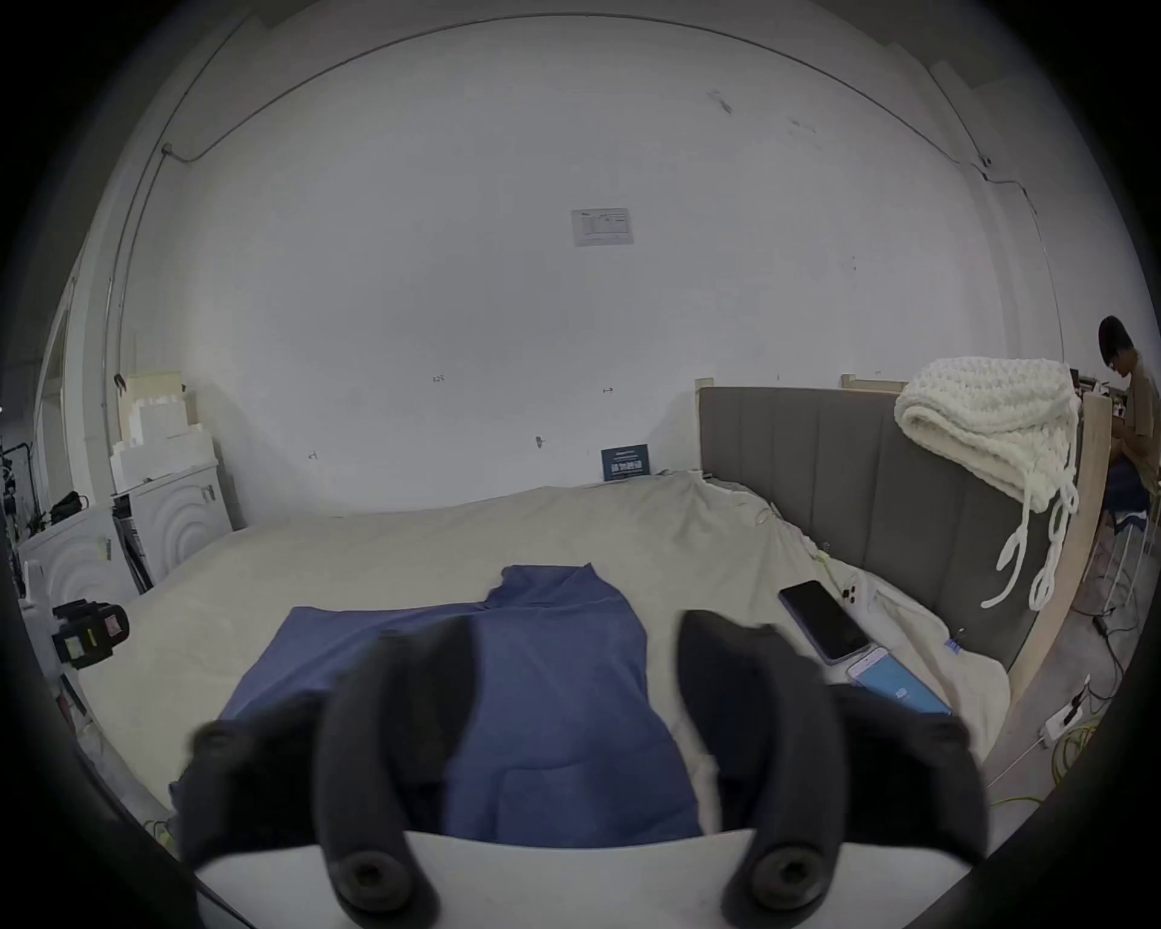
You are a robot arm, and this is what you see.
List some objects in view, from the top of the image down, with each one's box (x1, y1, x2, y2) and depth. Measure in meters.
- dark blue sign: [601, 445, 650, 481]; 1.282 m
- black smartphone: [779, 580, 871, 664]; 0.341 m

